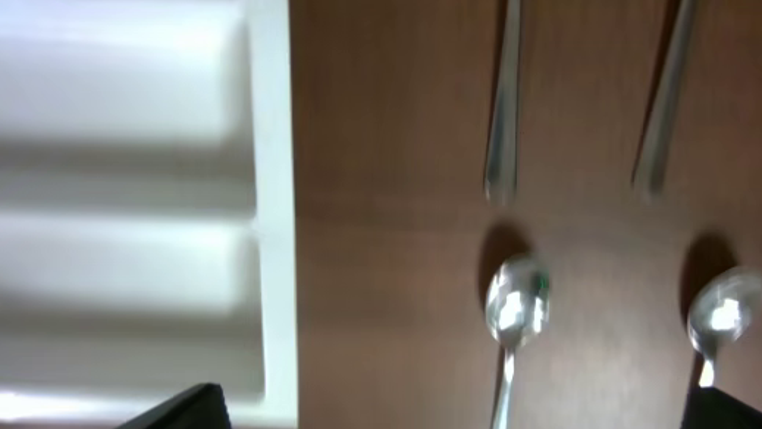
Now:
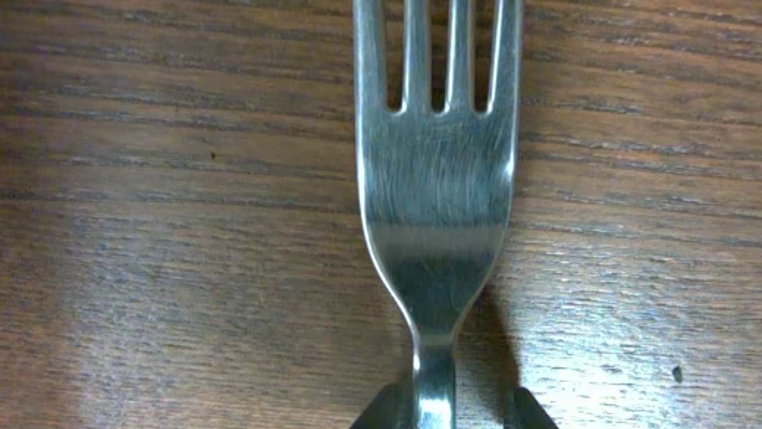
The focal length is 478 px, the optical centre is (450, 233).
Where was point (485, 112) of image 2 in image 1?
out of view
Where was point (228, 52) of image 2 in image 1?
out of view
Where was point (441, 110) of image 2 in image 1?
out of view
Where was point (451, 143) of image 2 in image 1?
out of view
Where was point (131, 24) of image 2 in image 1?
out of view
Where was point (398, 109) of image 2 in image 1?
out of view
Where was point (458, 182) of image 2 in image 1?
out of view
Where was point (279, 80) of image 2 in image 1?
out of view
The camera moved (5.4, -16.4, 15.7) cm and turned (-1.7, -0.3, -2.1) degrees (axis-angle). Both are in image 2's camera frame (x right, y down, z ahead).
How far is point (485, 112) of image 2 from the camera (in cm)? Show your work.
In image 1: out of view, so can't triangulate
Depth by eye ≈ 7.8 cm
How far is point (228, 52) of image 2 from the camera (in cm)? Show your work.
In image 1: out of view, so can't triangulate
Depth by eye ≈ 7.6 cm
